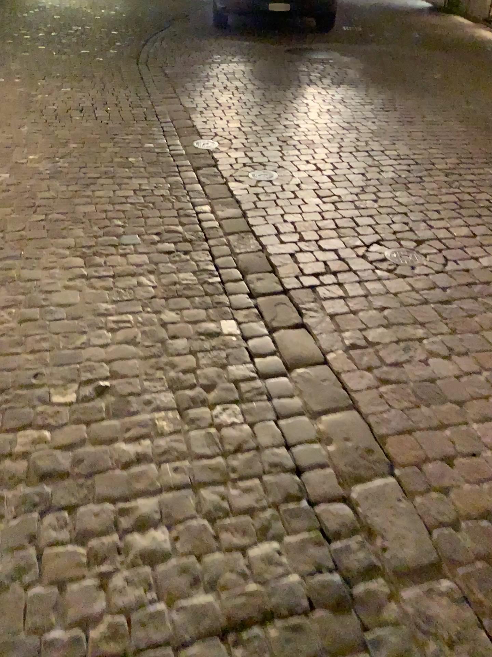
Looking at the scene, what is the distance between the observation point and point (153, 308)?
2203 mm

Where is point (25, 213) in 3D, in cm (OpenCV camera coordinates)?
(-117, -58, 290)

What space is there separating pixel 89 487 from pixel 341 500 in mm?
678

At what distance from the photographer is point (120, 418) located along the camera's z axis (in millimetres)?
1684

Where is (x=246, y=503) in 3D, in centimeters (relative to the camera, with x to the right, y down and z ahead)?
(0, 48, 145)

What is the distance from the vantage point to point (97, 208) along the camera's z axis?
300cm

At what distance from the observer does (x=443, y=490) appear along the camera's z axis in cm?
151

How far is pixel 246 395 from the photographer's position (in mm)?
1812

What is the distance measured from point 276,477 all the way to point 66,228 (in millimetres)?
1835

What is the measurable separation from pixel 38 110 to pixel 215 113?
1.47 m

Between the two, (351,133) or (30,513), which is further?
(351,133)

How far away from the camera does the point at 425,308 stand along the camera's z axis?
227cm

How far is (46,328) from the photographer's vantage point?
2.04 metres

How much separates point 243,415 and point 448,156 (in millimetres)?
3075

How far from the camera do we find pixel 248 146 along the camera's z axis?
13.2ft

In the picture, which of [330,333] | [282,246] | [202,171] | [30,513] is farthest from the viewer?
[202,171]

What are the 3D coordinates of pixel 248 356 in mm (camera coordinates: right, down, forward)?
(13, 128, 1981)

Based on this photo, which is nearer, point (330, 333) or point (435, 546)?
point (435, 546)

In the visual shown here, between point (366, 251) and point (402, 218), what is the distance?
496mm

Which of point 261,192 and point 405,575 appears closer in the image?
point 405,575

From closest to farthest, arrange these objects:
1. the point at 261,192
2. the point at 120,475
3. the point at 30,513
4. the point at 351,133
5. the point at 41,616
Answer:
the point at 41,616
the point at 30,513
the point at 120,475
the point at 261,192
the point at 351,133

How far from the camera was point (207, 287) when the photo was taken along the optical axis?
2.37 metres

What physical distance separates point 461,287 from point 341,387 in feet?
3.02
